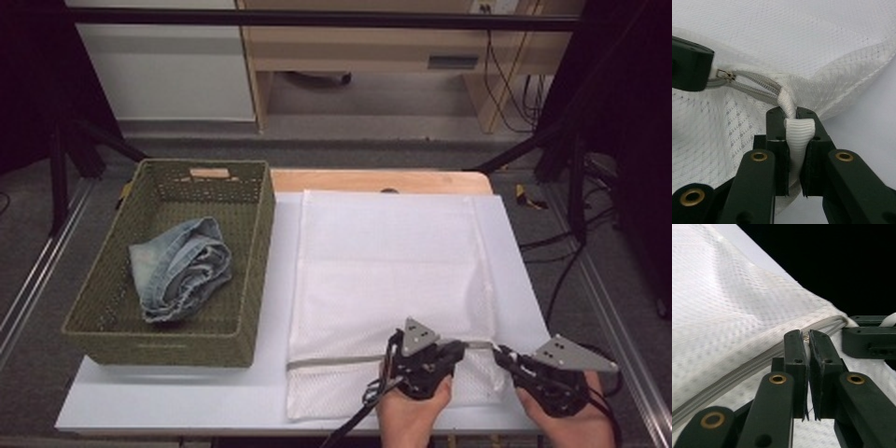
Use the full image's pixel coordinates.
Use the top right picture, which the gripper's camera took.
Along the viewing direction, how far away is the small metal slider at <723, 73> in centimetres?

13.9 cm

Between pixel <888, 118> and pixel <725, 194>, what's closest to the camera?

pixel <725, 194>

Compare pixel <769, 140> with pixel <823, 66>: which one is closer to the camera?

pixel <769, 140>

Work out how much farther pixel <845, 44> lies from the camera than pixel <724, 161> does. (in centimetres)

10.6 cm

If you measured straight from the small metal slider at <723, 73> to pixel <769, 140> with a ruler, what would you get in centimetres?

8.0 cm

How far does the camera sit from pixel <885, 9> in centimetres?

30.2 cm

